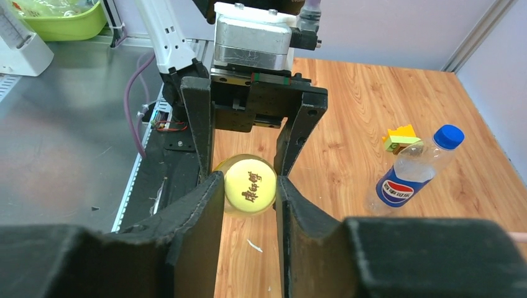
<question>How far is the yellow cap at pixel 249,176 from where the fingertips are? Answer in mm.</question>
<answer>4 mm.</answer>
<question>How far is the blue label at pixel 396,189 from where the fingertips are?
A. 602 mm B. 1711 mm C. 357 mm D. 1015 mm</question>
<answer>C</answer>
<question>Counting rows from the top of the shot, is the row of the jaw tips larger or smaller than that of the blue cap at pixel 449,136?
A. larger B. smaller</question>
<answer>A</answer>
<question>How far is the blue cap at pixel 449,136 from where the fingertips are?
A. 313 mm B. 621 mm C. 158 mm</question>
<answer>A</answer>
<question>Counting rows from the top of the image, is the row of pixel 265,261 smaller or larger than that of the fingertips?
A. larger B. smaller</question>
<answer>A</answer>
